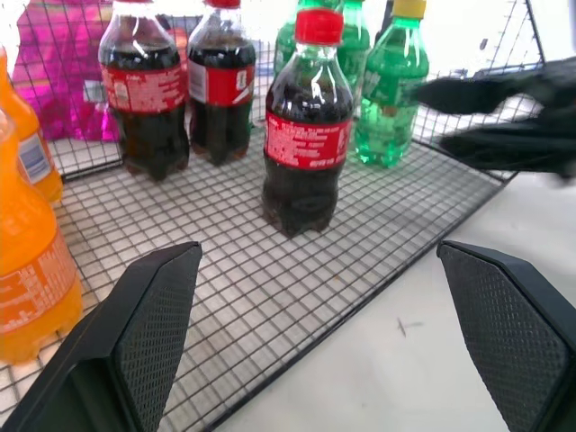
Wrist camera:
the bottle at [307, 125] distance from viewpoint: 23.2 cm
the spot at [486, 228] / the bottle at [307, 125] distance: 20.3 cm
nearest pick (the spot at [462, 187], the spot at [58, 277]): the spot at [58, 277]
